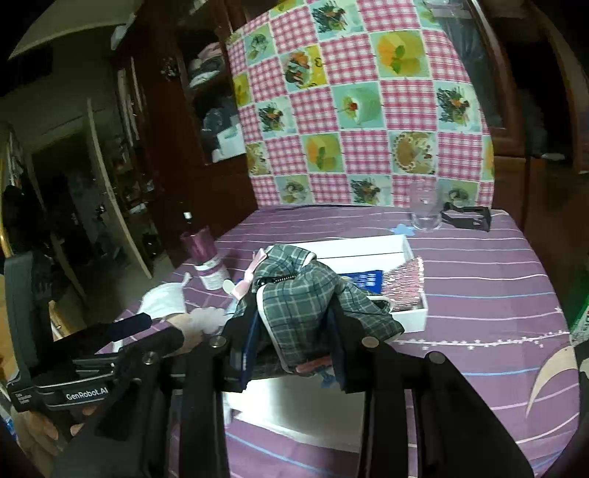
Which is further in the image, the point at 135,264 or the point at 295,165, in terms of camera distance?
the point at 135,264

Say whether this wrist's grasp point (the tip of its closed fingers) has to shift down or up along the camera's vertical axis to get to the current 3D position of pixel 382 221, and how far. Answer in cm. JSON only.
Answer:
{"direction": "up", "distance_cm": 8.9}

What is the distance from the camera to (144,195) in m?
1.37

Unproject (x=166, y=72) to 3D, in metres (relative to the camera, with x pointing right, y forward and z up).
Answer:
(-0.567, 0.687, 0.767)

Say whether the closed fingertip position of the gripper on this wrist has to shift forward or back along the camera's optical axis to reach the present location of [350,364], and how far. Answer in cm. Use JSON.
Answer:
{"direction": "back", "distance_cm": 6.1}

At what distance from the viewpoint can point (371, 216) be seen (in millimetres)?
563

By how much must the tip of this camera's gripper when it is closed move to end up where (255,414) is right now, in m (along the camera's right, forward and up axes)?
(-0.034, 0.032, -0.121)

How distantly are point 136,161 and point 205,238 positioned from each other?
4.421ft

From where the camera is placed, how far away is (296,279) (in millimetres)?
110

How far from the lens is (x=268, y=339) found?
0.10 metres

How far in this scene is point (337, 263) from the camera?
415 mm

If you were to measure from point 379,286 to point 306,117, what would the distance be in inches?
18.75

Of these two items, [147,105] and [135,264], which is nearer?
[147,105]

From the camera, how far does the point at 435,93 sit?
0.34m

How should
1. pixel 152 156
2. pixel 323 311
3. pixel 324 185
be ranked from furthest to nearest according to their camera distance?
pixel 152 156 → pixel 324 185 → pixel 323 311

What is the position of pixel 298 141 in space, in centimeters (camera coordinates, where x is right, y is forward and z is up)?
(2.0, 60.2, 29.0)

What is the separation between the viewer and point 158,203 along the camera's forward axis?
1290mm

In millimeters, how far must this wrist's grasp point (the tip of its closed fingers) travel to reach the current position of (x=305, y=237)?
428

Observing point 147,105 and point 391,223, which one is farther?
point 147,105

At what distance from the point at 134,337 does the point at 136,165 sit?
1.40 metres

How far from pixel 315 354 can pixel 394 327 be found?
51 mm

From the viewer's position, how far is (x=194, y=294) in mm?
440

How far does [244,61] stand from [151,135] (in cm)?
80.1

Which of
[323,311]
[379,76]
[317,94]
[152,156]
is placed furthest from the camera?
[152,156]

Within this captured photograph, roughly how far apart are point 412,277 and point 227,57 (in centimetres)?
82.3

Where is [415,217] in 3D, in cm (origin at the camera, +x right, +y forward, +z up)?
(27.2, 44.3, 5.6)

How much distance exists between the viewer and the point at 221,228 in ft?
3.42
